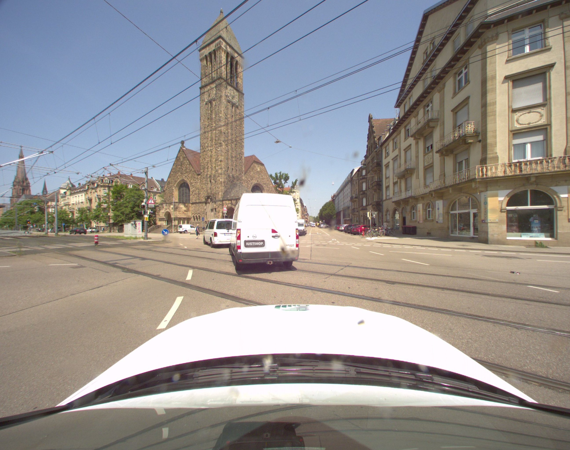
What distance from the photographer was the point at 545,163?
13.6m

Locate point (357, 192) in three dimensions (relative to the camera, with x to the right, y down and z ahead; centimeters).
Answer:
(1850, -819, 5723)

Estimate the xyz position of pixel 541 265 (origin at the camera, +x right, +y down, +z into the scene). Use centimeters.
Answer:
(940, 153, 796)

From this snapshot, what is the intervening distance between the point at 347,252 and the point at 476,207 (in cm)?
1279

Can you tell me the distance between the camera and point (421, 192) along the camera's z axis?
2466 cm

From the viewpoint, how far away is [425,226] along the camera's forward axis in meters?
23.9

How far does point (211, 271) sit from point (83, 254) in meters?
9.93

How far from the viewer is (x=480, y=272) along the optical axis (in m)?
6.62

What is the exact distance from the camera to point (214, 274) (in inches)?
258

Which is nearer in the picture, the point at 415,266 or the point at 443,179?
the point at 415,266

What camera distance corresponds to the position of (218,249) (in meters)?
13.6

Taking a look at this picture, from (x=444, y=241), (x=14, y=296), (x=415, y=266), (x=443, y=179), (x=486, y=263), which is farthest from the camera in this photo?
(x=443, y=179)

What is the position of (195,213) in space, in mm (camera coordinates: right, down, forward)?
(-21748, -2237, 49373)

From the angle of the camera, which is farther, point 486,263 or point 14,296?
point 486,263

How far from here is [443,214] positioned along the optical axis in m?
20.5

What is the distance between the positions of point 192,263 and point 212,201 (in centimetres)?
4011

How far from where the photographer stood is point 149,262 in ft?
29.0

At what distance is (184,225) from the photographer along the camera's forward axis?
144 feet

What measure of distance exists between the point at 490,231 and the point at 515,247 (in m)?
1.61

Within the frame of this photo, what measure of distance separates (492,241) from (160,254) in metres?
21.6

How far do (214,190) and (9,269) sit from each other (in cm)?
3955

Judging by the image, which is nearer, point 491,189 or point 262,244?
point 262,244

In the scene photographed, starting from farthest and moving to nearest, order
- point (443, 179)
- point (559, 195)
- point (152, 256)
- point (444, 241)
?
point (443, 179) → point (444, 241) → point (559, 195) → point (152, 256)
